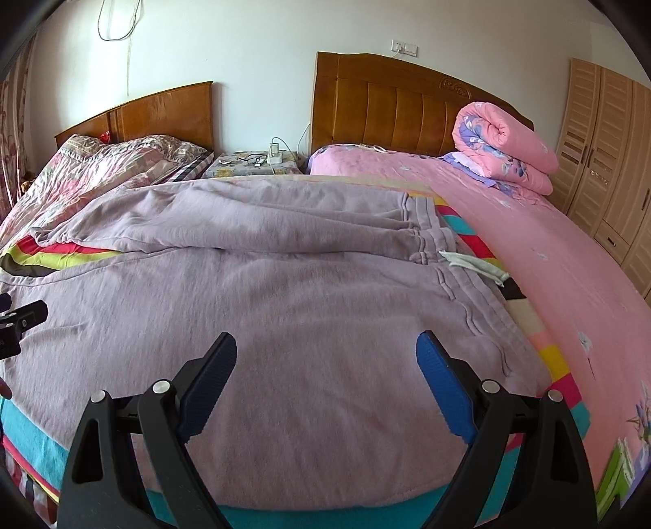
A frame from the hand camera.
What is the direct line distance between the surface at (302, 164) and the surface at (182, 322), in inches? Number only. 53.8
Next: depth of the surface at (490, 162) minus depth of the surface at (479, 300). [inches] Number only. 30.5
Find the distance between the surface at (274, 378) and the camera. [inches] Number only. 6.7
Compute the depth of the surface at (529, 353) in camera coordinates. [inches] Number only. 7.0
Could you estimate how much farther the surface at (302, 164) is from the camera than the surface at (512, 146), in inches? Number only. 20.1
what depth is the surface at (182, 322) at
[inches] Number only. 7.7
I want to know how far the surface at (529, 353) is from the surface at (490, 162). [inches] Number only. 48.2
